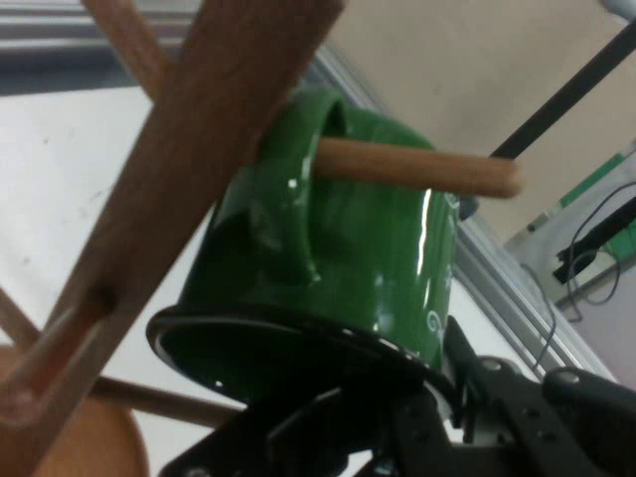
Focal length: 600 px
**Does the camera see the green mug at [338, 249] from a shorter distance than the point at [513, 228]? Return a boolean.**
true

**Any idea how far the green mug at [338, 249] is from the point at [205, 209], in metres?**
about 0.036 m

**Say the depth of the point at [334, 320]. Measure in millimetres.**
about 139 mm

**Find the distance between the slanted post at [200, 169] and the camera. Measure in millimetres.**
about 147 mm

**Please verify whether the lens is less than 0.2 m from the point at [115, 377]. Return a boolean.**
false

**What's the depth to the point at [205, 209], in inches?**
about 6.1 in

